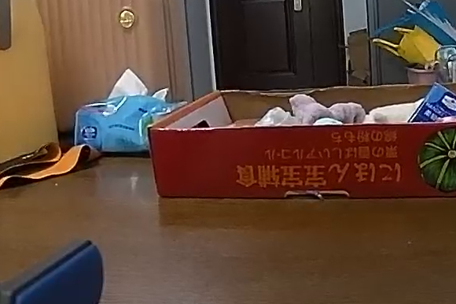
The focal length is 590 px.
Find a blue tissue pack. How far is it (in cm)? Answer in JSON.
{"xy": [119, 125], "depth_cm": 74.4}
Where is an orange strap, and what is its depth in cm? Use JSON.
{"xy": [3, 180], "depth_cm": 63.2}
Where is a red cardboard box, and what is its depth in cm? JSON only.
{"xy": [321, 161], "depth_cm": 53.3}
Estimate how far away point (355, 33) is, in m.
4.873
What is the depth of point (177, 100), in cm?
93.3
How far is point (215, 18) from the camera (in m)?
5.203
